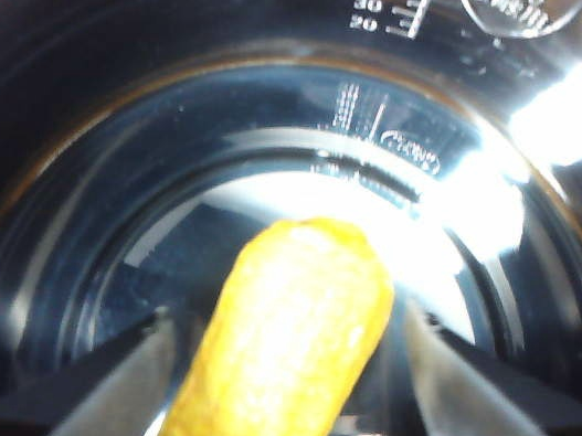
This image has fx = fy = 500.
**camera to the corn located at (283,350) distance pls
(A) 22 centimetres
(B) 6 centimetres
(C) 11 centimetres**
(C)

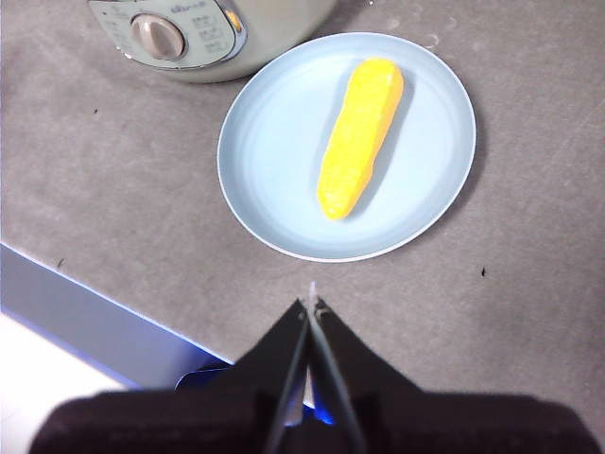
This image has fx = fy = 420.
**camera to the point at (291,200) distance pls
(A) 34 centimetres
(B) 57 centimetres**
(A)

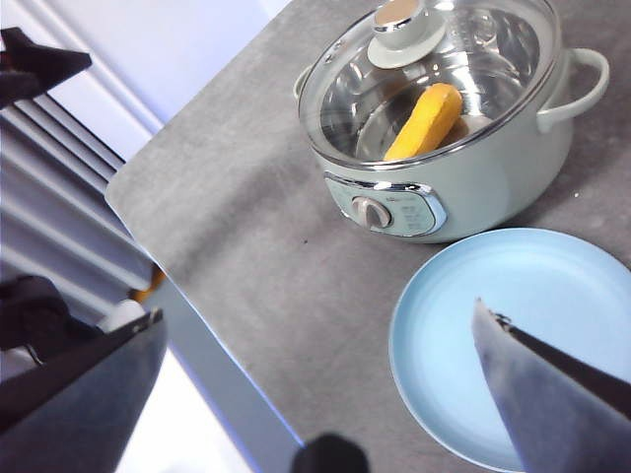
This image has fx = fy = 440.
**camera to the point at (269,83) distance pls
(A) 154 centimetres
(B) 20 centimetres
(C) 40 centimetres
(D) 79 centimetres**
(D)

